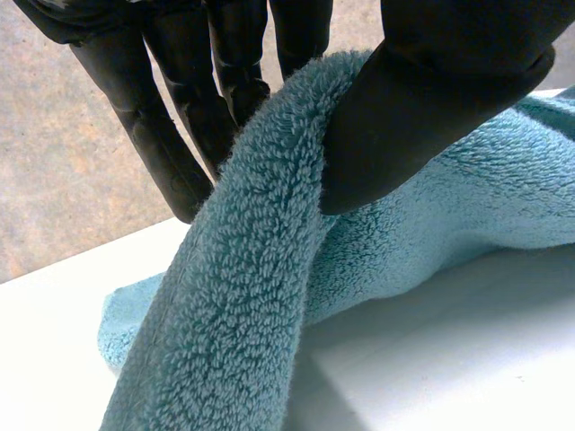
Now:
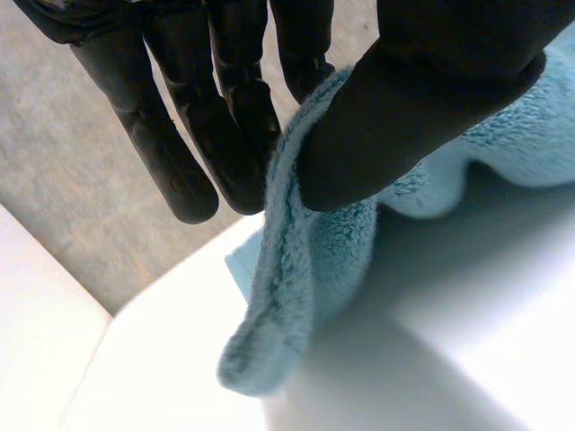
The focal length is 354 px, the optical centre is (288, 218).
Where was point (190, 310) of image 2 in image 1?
[32, 318]
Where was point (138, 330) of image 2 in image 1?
out of view
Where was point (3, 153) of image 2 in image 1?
out of view
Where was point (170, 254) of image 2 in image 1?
[47, 252]
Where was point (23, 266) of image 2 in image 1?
out of view
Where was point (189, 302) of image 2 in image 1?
[37, 309]
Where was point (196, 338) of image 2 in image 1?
[19, 350]
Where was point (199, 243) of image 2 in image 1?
[80, 248]
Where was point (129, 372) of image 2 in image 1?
out of view
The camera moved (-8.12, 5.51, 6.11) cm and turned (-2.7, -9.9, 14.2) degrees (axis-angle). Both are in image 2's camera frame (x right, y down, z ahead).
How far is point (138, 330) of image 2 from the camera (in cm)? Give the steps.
Match in image 1: out of view, so can't triangulate
Estimated depth ≈ 45.9 cm
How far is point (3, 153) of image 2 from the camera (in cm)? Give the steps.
Match in image 1: out of view, so can't triangulate
Estimated depth ≈ 53.1 cm
